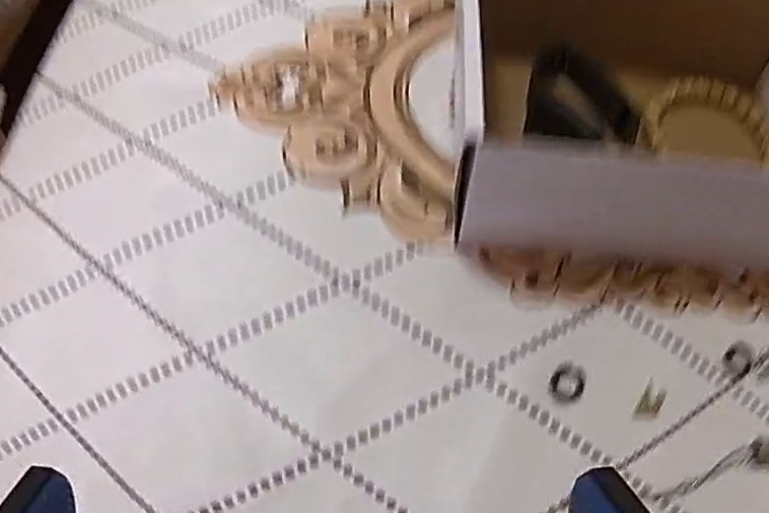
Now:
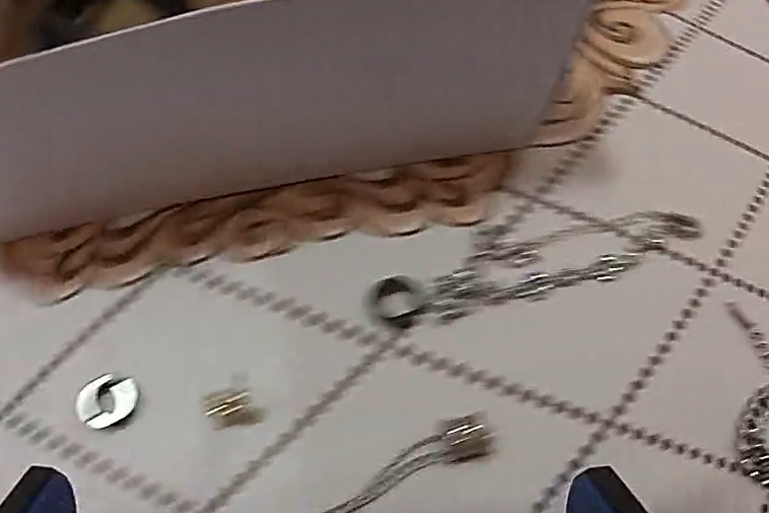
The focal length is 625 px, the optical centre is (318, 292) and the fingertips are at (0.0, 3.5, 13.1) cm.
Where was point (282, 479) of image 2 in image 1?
[664, 456]
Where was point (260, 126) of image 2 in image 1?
[704, 229]
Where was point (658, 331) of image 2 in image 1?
out of view
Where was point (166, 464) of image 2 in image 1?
[598, 432]
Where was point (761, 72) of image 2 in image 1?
out of view
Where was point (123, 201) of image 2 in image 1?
[587, 247]
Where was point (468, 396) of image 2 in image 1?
[765, 428]
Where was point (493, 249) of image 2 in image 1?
out of view
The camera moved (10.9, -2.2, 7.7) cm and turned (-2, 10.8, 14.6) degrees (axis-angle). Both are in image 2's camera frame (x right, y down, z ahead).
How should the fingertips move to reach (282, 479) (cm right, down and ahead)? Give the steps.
Same point in image 1: (664, 456)
Lens distortion: too large to triangulate
Depth ~ 14.8 cm
Right of the camera ~ -0.9 cm
Down from the camera ~ 4.6 cm
Offset = (right, down, depth) - fingertips = (-0.9, 4.6, 14.8) - (0.0, 3.5, 13.1) = (-0.9, 1.1, 1.7) cm
Between the fingers? maybe
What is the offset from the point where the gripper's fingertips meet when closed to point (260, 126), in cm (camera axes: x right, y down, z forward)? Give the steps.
Same point in image 1: (704, 229)
Lens distortion: too large to triangulate
Depth ~ 15.0 cm
Right of the camera = (x - centre x) * depth / focal length = (260 - 318) * 15.0 / 625 = -1.4 cm
Down from the camera = (y - centre y) * depth / focal length = (126 - 292) * 15.0 / 625 = -4.0 cm
Offset = (right, down, depth) - fingertips = (-1.4, -4.0, 15.0) - (0.0, 3.5, 13.1) = (-1.4, -7.5, 1.9) cm
Between the fingers? no
